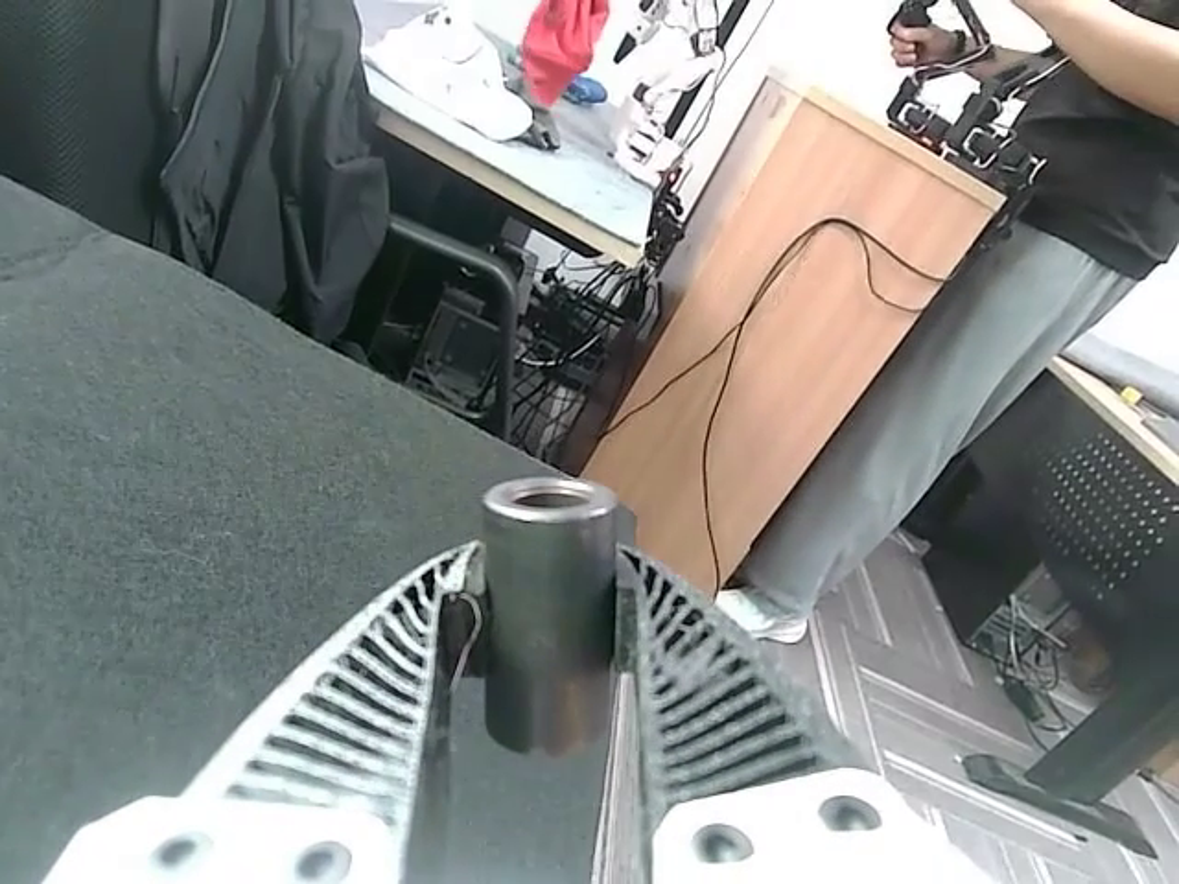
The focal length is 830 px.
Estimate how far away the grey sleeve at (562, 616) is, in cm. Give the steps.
Physical size ≈ 2.0 cm
Opposite edges: (486, 612), (614, 619)
Apparent size = √((614 - 486)² + (619 - 612)²) = 128 px
Distance from the camera = focal length × physical size / apparent size = 830 × 2.0 / 128 = 13.0 cm
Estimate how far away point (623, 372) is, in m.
1.695
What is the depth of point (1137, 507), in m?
1.746
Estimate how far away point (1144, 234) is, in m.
1.211
